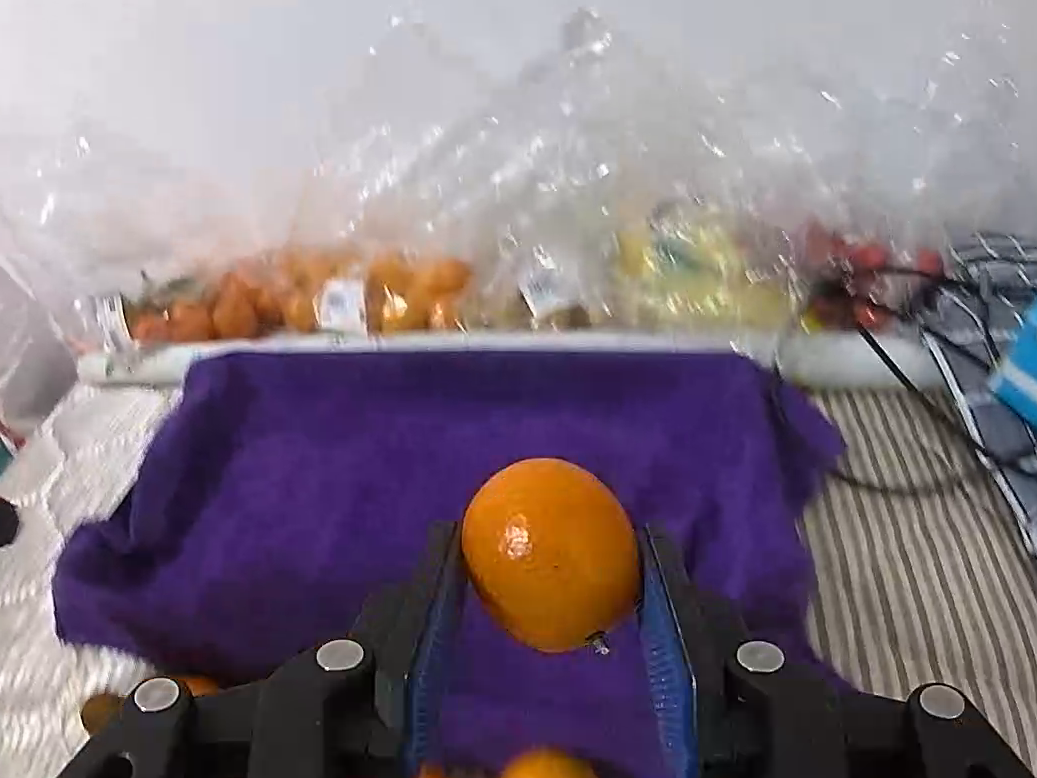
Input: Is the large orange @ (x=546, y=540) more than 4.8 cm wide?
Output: No
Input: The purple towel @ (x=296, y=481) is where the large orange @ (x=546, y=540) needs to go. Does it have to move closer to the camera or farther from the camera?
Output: farther
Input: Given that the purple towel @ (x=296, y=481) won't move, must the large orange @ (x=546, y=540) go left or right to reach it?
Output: left
